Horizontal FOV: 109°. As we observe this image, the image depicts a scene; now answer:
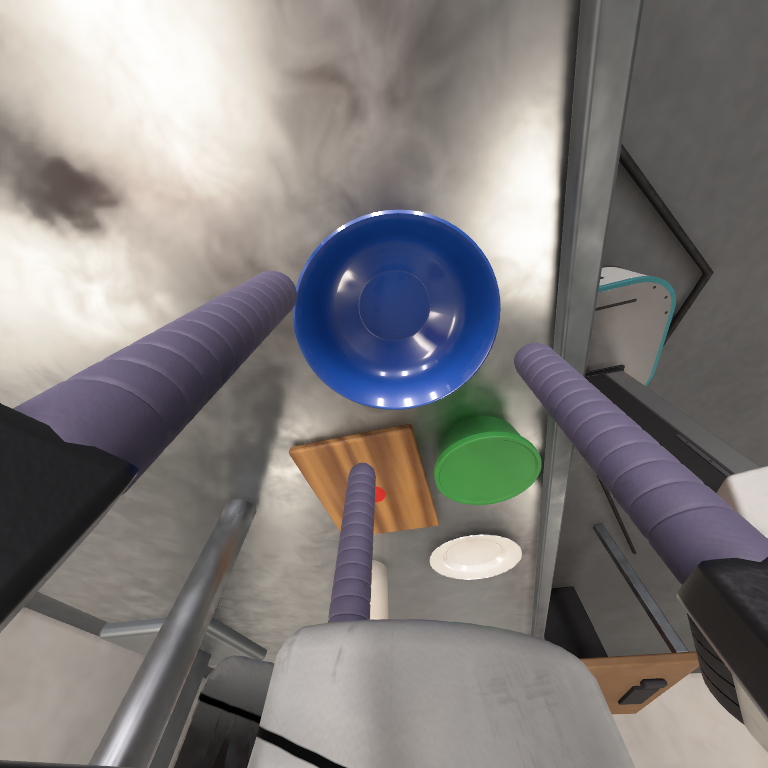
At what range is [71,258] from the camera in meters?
0.260

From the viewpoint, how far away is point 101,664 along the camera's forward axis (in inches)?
132.99

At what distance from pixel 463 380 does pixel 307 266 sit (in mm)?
164

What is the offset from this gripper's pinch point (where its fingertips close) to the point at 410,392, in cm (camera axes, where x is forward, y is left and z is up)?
(14.2, -2.3, -1.0)

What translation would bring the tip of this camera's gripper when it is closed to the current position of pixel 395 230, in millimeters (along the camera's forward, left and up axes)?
(78, -5, 122)

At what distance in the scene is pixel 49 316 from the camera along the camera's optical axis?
0.956ft

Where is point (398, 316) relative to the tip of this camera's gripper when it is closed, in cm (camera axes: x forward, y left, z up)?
(14.1, -1.1, 6.9)

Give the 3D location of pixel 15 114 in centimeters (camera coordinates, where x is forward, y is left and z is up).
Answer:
(20.5, 27.6, 20.2)

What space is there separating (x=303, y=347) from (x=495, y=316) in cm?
16.3

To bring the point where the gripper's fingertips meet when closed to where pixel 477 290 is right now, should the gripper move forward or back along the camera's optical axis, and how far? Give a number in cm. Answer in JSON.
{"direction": "forward", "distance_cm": 9.2}

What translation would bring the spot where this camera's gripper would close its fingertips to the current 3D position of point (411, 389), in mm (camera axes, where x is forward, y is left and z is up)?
(144, -25, -7)

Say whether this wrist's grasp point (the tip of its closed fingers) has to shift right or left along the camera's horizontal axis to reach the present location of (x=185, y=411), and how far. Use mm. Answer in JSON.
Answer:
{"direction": "left", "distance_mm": 40}

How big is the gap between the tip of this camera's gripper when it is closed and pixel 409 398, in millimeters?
140

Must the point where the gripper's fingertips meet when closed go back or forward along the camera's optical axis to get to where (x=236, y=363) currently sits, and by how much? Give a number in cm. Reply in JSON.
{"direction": "back", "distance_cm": 7.4}

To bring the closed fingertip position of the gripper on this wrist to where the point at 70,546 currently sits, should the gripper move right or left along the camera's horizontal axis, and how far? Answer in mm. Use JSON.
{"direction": "left", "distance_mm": 37}

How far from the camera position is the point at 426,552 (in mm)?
564

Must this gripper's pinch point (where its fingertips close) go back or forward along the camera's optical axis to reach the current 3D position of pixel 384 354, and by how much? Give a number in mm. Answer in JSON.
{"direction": "forward", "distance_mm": 157}

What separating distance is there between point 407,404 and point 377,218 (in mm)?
162

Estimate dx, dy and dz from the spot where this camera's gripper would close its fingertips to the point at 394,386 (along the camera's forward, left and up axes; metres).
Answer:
(0.149, -0.007, -0.004)

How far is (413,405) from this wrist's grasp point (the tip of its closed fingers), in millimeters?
135
